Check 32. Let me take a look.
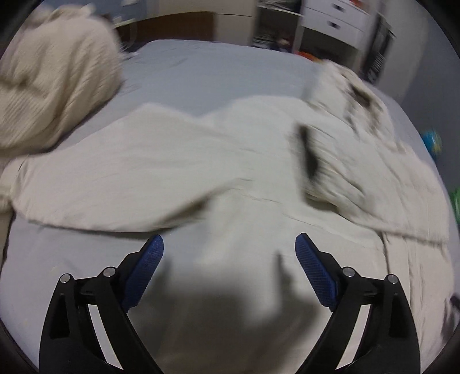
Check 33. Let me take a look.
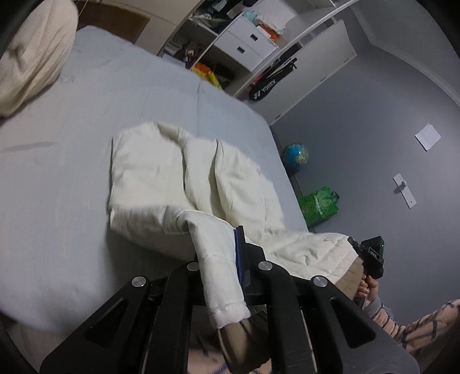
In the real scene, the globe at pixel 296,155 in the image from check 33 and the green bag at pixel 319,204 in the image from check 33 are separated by 54.5 cm, point to point.
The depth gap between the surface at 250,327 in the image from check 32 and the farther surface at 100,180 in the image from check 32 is 7.5 cm.
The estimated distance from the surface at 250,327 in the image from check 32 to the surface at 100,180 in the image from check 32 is 21.4 cm.
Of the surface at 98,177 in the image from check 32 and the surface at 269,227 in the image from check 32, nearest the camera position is the surface at 269,227 in the image from check 32.
